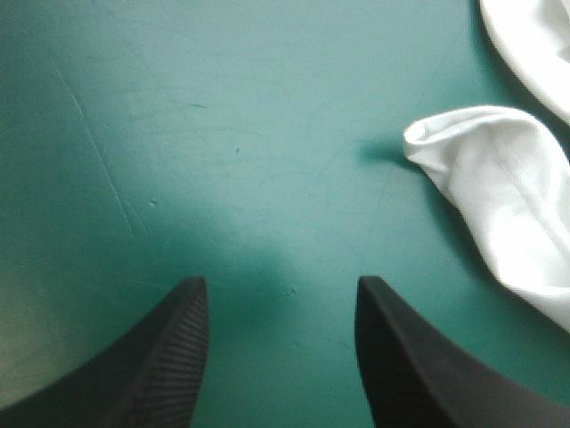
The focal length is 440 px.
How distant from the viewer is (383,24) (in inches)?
7.96

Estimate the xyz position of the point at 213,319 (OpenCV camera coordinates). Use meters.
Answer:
(-0.027, 0.051, 0.178)

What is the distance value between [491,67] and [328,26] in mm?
82

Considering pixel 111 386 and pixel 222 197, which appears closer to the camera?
pixel 111 386

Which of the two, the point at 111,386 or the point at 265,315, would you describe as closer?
the point at 111,386

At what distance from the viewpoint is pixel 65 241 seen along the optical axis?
0.168 meters

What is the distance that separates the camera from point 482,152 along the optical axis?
19.0cm

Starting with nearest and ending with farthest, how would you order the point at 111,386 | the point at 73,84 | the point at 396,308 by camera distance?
the point at 111,386 → the point at 396,308 → the point at 73,84

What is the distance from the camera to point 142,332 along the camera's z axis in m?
0.087

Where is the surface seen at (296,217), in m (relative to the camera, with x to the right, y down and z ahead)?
(0.006, 0.011, 0.189)

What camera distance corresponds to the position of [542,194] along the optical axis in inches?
7.52

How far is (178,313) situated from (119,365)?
0.020 metres

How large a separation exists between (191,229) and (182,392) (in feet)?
0.296

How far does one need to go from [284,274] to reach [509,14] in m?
0.161

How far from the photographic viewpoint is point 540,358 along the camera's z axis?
206mm

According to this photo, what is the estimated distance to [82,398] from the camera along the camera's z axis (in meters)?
0.065

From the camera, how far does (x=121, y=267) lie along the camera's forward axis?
0.566 ft

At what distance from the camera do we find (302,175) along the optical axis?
0.190m

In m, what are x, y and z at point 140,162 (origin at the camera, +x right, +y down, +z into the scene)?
(-0.056, -0.012, 0.175)

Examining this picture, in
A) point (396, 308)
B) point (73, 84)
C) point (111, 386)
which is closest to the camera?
point (111, 386)

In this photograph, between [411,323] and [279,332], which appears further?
[279,332]

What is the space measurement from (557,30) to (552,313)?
0.432 ft

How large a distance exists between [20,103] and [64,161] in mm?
27
